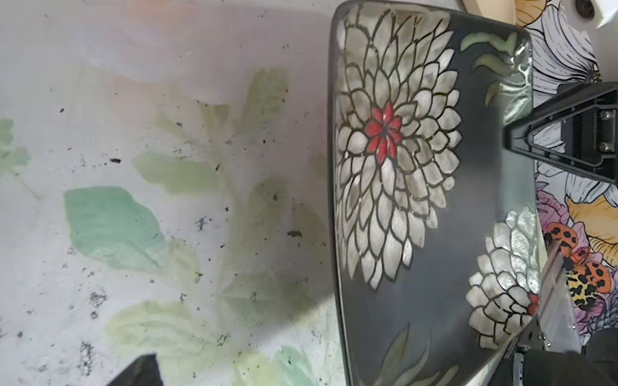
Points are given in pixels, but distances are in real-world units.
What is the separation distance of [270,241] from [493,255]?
0.474ft

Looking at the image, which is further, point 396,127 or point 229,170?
point 229,170

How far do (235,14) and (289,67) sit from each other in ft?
0.16

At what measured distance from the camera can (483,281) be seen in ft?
0.84

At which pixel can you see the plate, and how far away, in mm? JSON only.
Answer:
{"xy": [399, 172], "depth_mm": 198}

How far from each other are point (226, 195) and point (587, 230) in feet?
2.25

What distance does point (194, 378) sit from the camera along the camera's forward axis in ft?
0.73

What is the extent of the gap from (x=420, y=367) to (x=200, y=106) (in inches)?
6.72

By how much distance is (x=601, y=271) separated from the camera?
676 mm

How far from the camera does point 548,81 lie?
65.0 centimetres

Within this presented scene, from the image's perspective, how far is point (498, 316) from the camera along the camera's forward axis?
0.27 metres

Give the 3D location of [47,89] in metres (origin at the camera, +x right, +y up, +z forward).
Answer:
(-0.109, 0.042, 0.187)

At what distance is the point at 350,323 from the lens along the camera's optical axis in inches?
6.94

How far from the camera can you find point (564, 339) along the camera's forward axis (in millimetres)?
657

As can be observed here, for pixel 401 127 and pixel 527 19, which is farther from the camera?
pixel 527 19

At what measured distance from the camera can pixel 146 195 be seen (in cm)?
21.3

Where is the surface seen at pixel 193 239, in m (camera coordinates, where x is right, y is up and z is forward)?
(-0.058, -0.021, 0.227)

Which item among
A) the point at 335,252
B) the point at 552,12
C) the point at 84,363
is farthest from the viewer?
the point at 552,12
